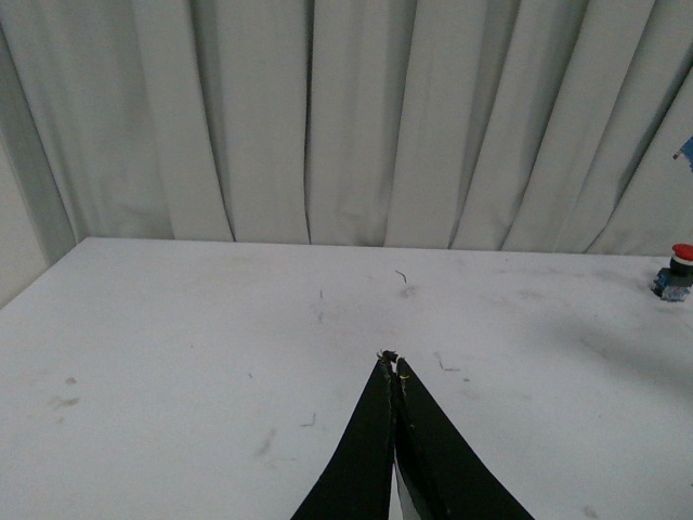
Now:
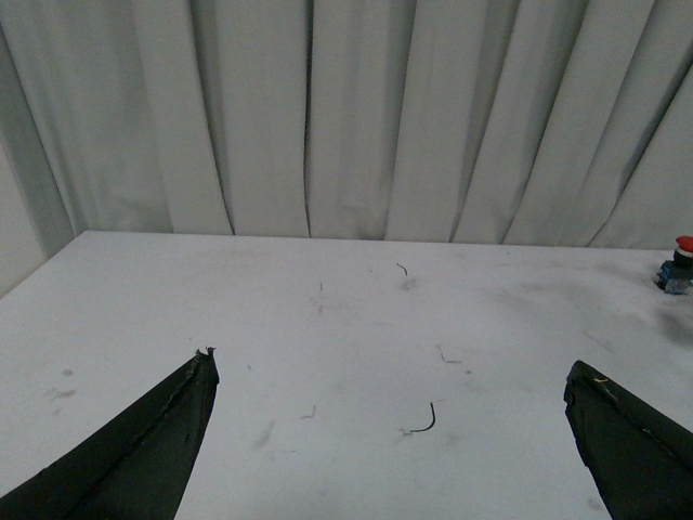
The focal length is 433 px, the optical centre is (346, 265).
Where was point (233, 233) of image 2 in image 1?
[234, 240]
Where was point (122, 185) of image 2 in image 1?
[124, 193]
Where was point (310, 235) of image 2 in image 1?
[310, 242]
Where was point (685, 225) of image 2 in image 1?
[682, 232]
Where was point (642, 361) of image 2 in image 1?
[638, 368]
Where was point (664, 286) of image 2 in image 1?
[660, 293]
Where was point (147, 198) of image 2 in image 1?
[149, 206]
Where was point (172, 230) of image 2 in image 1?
[173, 236]
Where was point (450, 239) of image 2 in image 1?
[449, 246]
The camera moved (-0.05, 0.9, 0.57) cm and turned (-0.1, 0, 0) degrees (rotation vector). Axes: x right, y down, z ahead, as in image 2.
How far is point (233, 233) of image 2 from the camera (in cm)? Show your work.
Same point in image 1: (234, 240)
Lens distortion: small
Without the rotation = (234, 240) rotated by (0.1, 0, 0) degrees = (234, 239)
Parallax in y = 239 - 233 = 6 px, too small to triangulate
Depth ≈ 68.5 cm
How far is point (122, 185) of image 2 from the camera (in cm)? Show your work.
Same point in image 1: (124, 193)
Lens distortion: small
Without the rotation = (124, 193) rotated by (0.1, 0, 0) degrees = (124, 192)
Parallax in y = 192 - 185 = 7 px, too small to triangulate
Depth ≈ 63.4 cm
